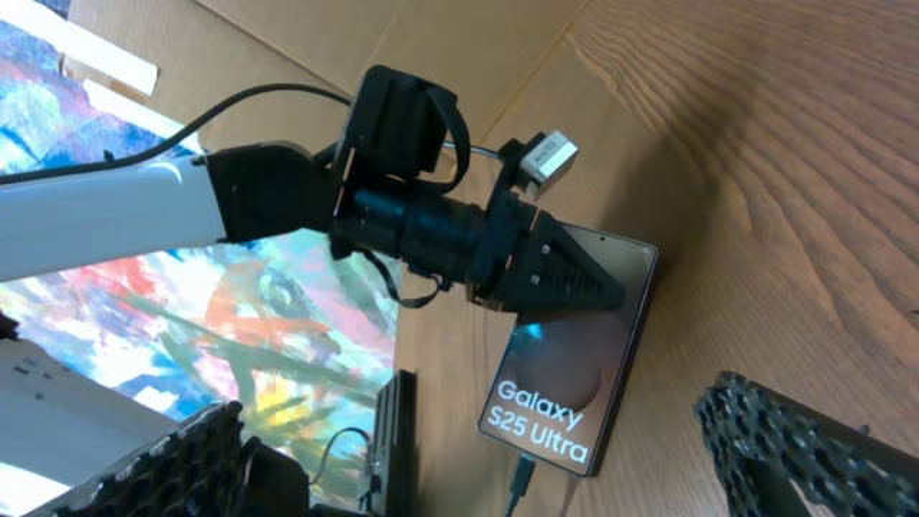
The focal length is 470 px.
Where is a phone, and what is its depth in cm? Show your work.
Position in the image: (553, 401)
Edges: (515, 329), (629, 365)
Apparent size = √((629 − 515)² + (365 − 329)²) = 120 px
Actual size ≈ 7.9 cm
Distance from the camera = focal length × actual size / apparent size = 470 × 7.9 / 120 = 30.9 cm
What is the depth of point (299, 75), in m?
0.713
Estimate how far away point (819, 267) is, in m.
0.232
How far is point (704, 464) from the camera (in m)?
0.235
